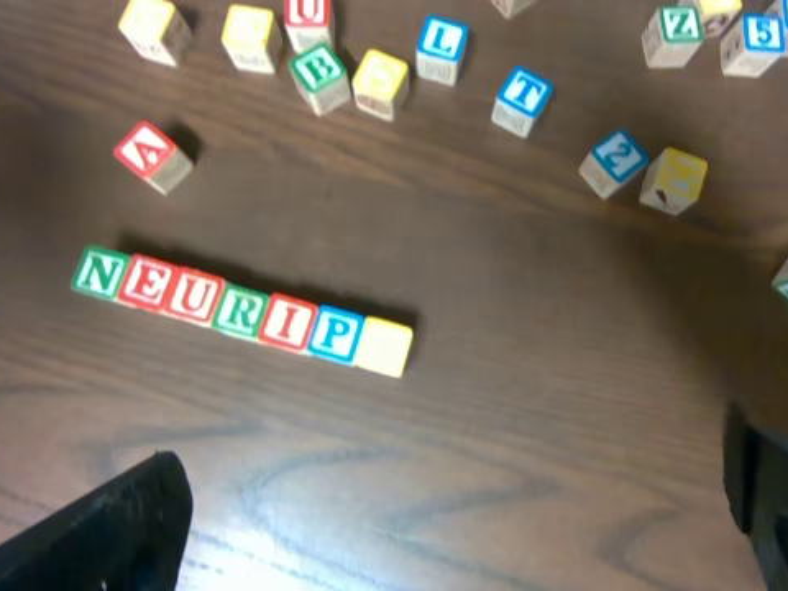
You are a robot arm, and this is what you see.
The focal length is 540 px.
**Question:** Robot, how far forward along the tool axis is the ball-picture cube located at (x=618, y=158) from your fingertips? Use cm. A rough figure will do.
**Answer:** ~29cm.

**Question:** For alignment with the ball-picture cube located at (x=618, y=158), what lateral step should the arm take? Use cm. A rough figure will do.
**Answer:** 11cm to the right.

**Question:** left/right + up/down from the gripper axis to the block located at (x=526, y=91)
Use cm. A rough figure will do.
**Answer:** 5cm to the right; 5cm up.

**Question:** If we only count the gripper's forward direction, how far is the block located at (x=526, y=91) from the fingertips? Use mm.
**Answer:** ~314mm.

